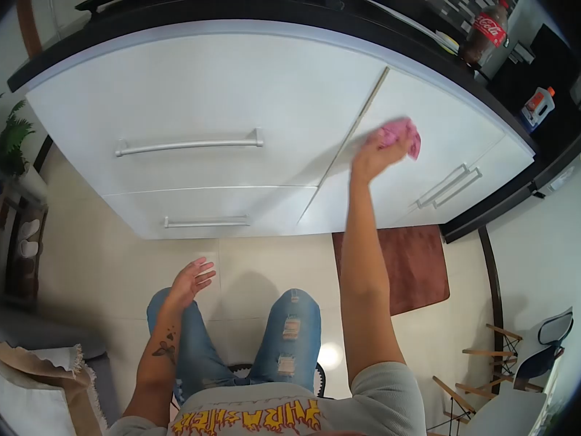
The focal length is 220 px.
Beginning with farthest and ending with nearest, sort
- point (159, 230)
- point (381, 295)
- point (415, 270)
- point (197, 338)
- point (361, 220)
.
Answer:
1. point (415, 270)
2. point (159, 230)
3. point (197, 338)
4. point (361, 220)
5. point (381, 295)

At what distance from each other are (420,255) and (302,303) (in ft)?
2.688

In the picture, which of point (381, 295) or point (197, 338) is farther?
point (197, 338)

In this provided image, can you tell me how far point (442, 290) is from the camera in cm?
101.6

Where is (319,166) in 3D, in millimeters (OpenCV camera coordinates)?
(68, -118, 498)

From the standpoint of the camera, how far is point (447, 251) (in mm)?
1151

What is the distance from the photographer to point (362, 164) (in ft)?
1.266

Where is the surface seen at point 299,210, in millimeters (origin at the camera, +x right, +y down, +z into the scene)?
(29, -23, 694)

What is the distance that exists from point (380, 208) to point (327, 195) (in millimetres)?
372

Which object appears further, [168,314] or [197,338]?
[197,338]

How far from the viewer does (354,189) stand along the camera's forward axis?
0.401m

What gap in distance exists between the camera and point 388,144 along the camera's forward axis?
0.377 m

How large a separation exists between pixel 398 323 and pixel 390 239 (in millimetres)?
433

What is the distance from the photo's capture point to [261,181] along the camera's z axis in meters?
0.532

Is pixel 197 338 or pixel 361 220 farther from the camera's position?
pixel 197 338

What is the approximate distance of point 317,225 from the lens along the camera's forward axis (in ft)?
2.558

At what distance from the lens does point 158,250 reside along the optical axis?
2.482 ft

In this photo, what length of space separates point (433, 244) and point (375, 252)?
3.503 ft

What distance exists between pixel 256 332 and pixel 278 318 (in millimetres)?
268

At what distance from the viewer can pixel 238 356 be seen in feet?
2.378

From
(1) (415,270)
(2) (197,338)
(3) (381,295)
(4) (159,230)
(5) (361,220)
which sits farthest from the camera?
(1) (415,270)

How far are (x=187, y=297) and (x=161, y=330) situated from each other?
0.109 metres

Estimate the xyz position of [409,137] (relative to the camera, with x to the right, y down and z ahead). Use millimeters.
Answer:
(237, -159, 377)
